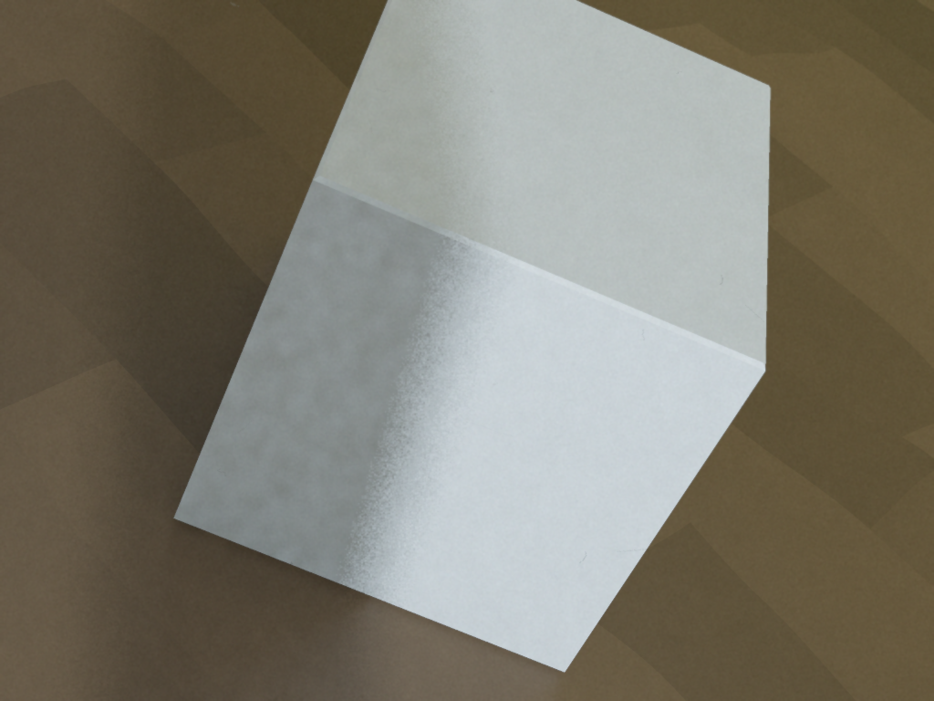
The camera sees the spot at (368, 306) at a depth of 12.1 inches.
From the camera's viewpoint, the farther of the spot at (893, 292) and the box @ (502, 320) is the spot at (893, 292).
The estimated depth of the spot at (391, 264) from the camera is 11.9 inches.
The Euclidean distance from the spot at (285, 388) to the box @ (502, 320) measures 1.7 inches.
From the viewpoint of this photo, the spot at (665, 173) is 13.3 inches away.
